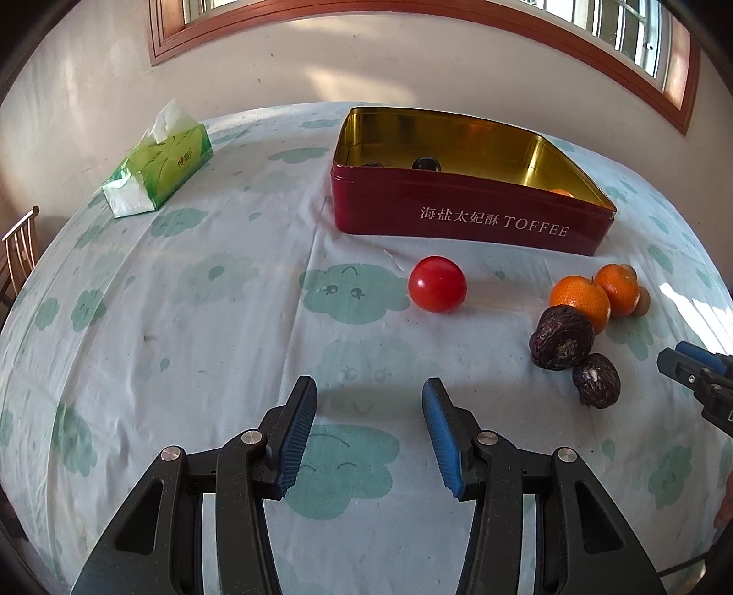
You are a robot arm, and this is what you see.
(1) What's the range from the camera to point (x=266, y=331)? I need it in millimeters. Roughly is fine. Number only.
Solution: 147
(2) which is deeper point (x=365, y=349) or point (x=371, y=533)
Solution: point (x=365, y=349)
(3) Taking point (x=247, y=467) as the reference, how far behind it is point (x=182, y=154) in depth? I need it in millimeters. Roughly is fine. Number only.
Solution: 174
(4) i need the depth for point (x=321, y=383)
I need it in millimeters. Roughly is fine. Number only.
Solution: 130
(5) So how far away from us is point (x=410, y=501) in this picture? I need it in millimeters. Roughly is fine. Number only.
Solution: 98
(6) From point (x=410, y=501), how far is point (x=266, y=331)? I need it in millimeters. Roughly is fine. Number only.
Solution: 112
